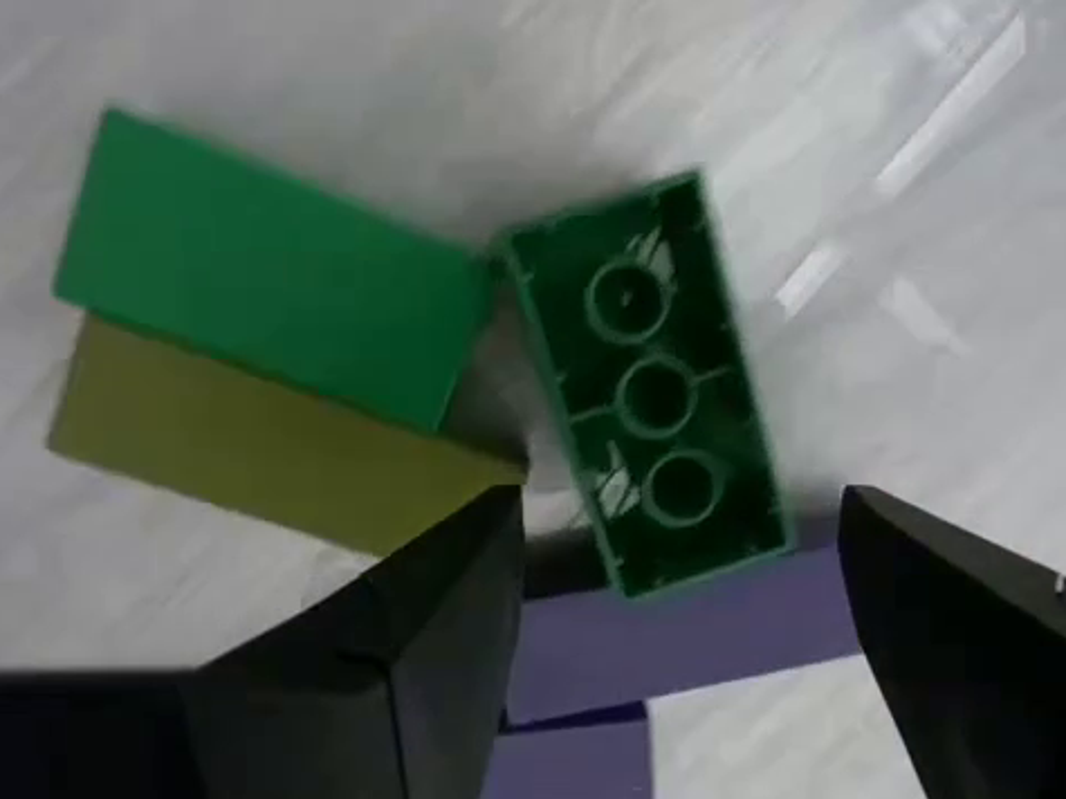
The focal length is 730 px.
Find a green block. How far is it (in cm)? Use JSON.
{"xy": [225, 259], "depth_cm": 10.9}
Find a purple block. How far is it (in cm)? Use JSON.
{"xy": [568, 761], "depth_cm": 13.6}
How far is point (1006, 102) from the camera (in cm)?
13.7
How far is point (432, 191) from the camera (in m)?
0.127
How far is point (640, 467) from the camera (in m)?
0.120
